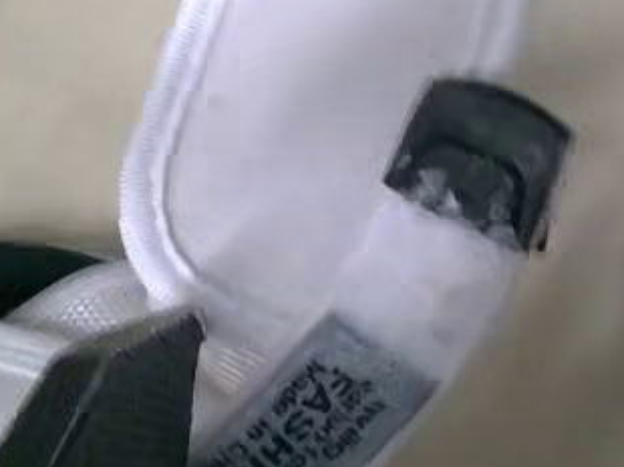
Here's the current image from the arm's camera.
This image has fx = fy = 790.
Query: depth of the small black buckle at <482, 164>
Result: 8.9cm
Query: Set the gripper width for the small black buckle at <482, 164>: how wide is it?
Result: 1.8cm
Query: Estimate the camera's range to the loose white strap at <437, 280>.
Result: 8.6cm
